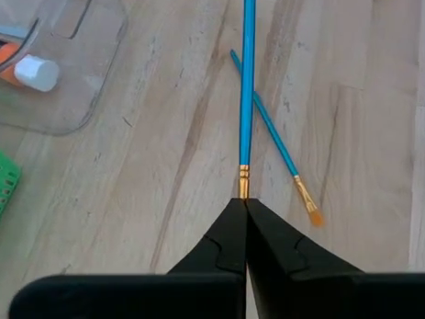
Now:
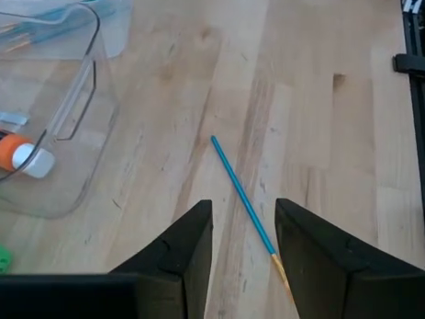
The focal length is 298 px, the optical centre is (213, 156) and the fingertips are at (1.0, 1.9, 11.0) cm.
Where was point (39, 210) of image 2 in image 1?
[46, 126]
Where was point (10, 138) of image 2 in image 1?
[8, 47]
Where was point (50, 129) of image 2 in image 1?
[43, 18]
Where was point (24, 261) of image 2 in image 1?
[34, 177]
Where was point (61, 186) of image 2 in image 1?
[67, 102]
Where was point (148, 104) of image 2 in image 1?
[159, 16]
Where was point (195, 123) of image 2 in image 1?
[212, 37]
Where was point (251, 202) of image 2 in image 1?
[274, 121]
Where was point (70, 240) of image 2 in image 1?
[79, 157]
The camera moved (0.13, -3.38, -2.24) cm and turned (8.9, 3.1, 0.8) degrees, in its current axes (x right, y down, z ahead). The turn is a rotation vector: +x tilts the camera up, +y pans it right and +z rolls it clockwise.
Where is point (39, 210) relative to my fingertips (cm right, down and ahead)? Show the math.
Match in image 1: (46, 126)
Lens distortion: small
With the camera's turn undone = (46, 126) rotated by (-8.9, -3.1, -0.8) degrees = (25, 175)
Shift in y = 175 - 210 = -35 px
Pixels from centre = 175 - 156 = 19 px
Depth = (focal length * move down - pixels from centre * move ahead) / shift = (298 * (-3.38) - 19 * (-2.24)) / (-35) = (-1007.24 - (-42.56)) / (-35) = -964.68 / (-35) = 27.6 cm
Right of the camera = (x - centre x) * depth / focal length = (39 - 213) * 27.6 / 298 = -16.1 cm
Down from the camera = (y - centre y) * depth / focal length = (210 - 156) * 27.6 / 298 = 5.0 cm
From the fingertips = (right, down, depth) - fingertips = (-16.1, 5.0, 27.6) - (1.0, 1.9, 11.0) = (-17.1, 3.1, 16.6) cm
Is that point where the fingertips would close? no
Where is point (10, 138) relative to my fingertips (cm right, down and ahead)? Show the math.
Match in image 1: (8, 47)
Lens distortion: small
With the camera's turn undone = (8, 47) rotated by (-8.9, -3.1, -0.8) degrees = (-8, 97)
Shift in y = 97 - 138 = -41 px
Pixels from centre = 97 - 156 = -59 px
Depth = (focal length * move down - pixels from centre * move ahead) / shift = (298 * (-3.38) - (-59) * (-2.24)) / (-41) = (-1007.24 - 132.16) / (-41) = -1139.4 / (-41) = 27.8 cm
Right of the camera ~ -19.1 cm
Down from the camera ~ -1.7 cm
From the fingertips = (right, down, depth) - fingertips = (-19.1, -1.7, 27.8) - (1.0, 1.9, 11.0) = (-20.1, -3.6, 16.8) cm
Is that point where the fingertips would close? no
